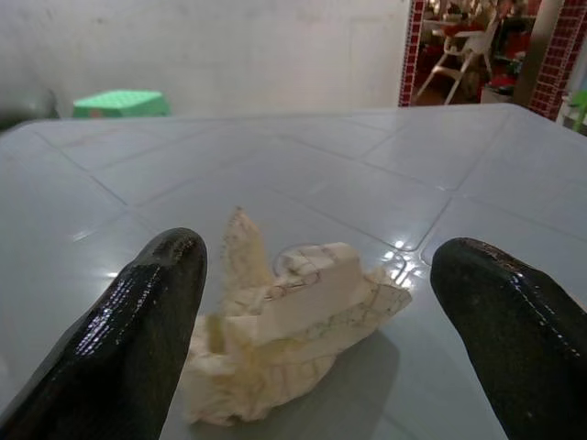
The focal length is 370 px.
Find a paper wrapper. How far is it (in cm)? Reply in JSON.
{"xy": [260, 353], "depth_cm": 15.1}
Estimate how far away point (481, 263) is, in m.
0.085
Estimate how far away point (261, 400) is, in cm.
15.3
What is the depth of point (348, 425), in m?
0.160
